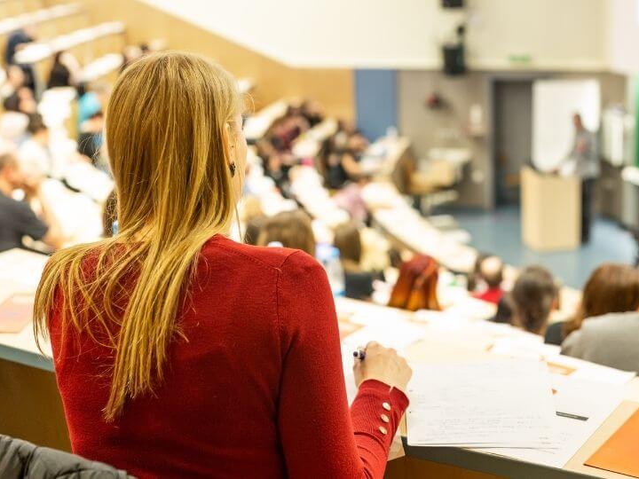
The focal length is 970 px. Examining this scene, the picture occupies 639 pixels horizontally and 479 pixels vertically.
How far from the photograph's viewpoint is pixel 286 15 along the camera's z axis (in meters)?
13.6

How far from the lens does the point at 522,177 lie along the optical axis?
12.3 meters

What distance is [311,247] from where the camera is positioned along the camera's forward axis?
356 centimetres

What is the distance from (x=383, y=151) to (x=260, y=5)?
2.88 meters

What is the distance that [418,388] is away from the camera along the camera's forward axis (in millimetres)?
1773

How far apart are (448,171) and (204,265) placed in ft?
39.6

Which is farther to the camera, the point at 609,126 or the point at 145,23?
the point at 145,23

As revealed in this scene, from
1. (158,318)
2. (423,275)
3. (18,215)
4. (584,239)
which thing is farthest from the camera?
(584,239)

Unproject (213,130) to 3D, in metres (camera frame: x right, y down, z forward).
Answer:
(-0.14, -0.14, 1.27)

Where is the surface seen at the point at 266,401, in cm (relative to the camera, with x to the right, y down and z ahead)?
(-7, 21, 124)

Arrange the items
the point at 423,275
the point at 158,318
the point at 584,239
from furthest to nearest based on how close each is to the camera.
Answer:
the point at 584,239
the point at 423,275
the point at 158,318

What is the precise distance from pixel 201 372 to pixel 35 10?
13.0 meters

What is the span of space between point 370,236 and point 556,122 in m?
4.30

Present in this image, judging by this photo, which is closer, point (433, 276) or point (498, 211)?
point (433, 276)

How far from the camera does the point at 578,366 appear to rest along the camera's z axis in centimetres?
198

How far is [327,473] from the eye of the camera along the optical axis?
1251 millimetres

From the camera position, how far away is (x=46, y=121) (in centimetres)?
943

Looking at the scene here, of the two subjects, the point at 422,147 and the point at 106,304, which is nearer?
the point at 106,304

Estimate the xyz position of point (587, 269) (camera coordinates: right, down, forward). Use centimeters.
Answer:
(290, 32, 1039)

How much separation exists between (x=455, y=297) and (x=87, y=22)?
987 centimetres

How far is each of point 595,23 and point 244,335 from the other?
11985 millimetres

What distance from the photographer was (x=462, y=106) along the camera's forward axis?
44.1 feet

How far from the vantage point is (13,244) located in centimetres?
516
